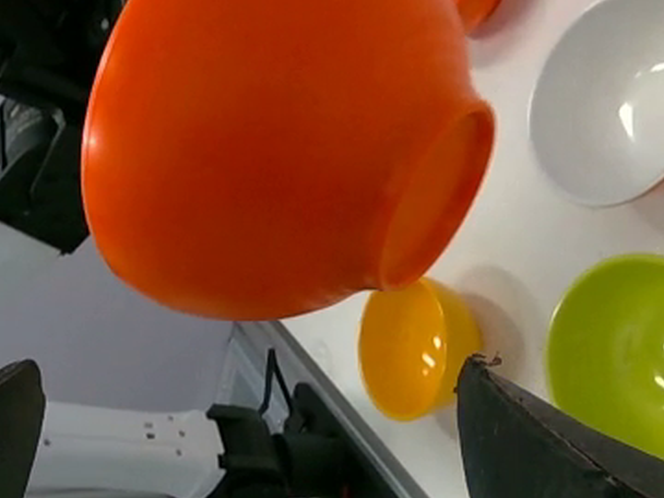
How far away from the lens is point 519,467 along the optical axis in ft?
0.370

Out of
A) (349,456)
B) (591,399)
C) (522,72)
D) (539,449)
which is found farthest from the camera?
(349,456)

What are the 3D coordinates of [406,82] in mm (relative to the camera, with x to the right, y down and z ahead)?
(14, -32, 143)

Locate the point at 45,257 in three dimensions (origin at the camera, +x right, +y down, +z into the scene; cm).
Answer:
(-15.1, 0.4, 37.0)

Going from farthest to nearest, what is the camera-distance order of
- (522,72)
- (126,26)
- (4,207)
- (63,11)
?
(522,72) → (4,207) → (63,11) → (126,26)

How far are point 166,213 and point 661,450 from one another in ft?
1.099

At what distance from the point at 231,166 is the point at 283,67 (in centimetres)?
2.1

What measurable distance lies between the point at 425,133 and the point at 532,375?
0.394m

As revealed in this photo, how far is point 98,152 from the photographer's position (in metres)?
0.138

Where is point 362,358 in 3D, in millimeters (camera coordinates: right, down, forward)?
(24, 88, 582)

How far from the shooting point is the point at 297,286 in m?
0.160

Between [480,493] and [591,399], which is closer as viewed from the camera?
[480,493]

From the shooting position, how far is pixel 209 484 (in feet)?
1.915

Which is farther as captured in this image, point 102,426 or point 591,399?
point 102,426

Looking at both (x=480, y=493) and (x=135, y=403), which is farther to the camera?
(x=135, y=403)

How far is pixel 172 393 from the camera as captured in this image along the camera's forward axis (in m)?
0.941

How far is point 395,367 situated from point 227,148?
464 millimetres

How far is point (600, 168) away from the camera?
0.443 metres

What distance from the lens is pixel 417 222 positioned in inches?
6.41

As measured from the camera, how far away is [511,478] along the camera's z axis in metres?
0.116

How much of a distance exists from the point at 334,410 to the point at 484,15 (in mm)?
376

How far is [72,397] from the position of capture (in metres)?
0.872
